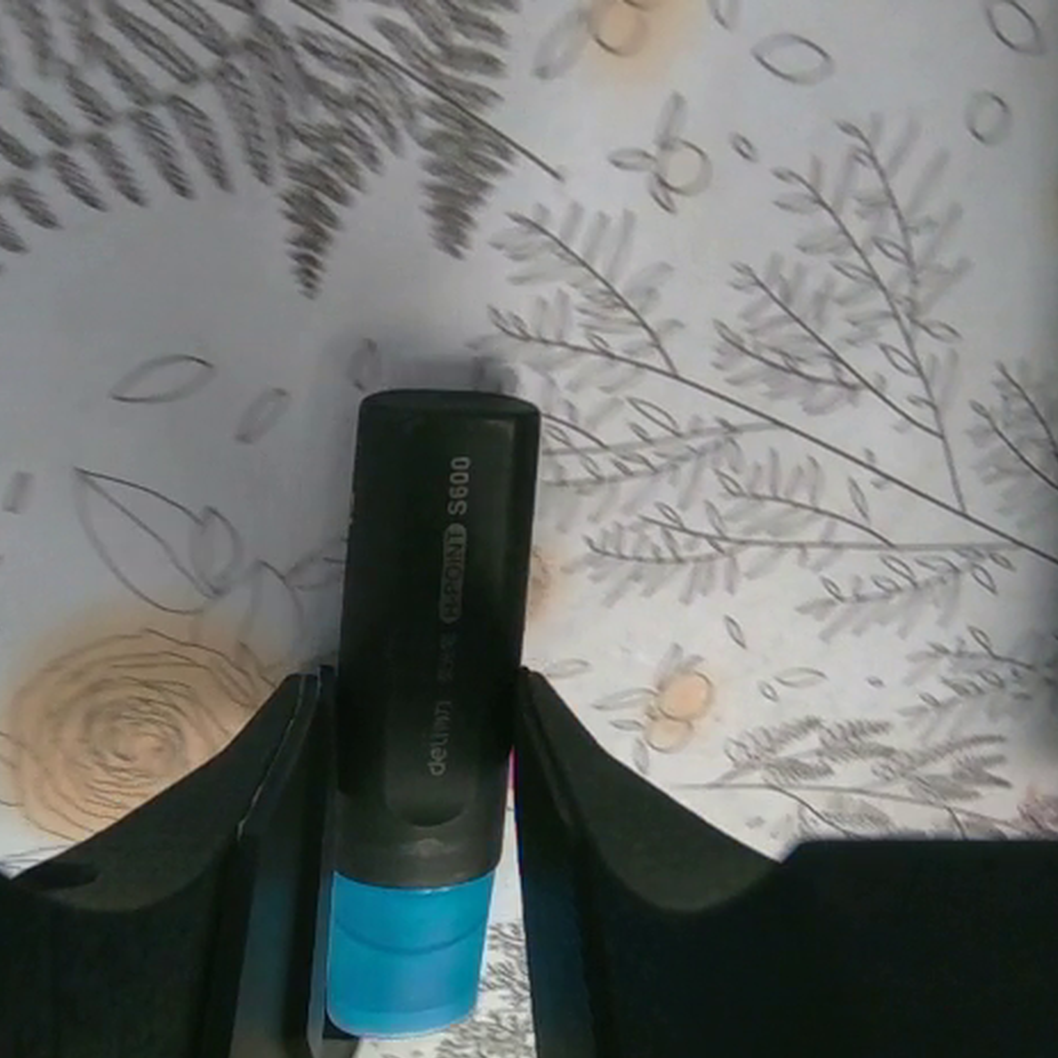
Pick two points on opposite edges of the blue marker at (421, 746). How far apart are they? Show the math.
True size ≈ 8.9 cm
Edges: (398, 1037), (451, 392)
Size in pixels = √((451 − 398)² + (1037 − 392)²) = 647 px
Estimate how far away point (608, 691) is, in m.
0.164
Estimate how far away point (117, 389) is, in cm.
12.5
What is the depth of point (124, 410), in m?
0.126
